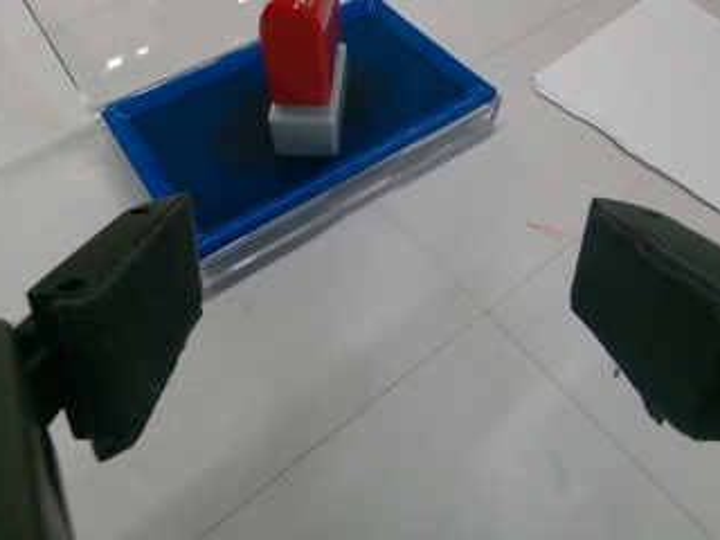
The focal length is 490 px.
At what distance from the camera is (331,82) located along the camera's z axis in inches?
6.60

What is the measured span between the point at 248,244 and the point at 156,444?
0.068 metres

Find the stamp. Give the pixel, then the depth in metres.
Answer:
(302, 68), 0.154 metres

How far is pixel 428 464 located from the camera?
0.448 ft

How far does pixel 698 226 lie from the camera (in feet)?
0.581

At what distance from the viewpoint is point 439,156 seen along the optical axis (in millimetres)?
194

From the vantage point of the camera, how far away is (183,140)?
0.182 meters

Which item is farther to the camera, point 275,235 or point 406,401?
point 275,235

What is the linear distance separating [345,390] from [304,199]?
0.066 metres

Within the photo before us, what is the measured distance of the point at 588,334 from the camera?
0.156 meters

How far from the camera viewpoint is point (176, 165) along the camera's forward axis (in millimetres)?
175

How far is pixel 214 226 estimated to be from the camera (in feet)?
0.529

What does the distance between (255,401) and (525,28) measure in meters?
0.214

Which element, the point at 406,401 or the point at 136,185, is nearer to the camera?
the point at 406,401

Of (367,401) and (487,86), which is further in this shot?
(487,86)

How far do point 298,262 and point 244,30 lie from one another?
0.138 meters

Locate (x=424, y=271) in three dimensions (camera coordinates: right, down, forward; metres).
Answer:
(0.022, 0.000, 0.168)

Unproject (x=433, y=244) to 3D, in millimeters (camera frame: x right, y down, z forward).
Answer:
(26, -9, 174)
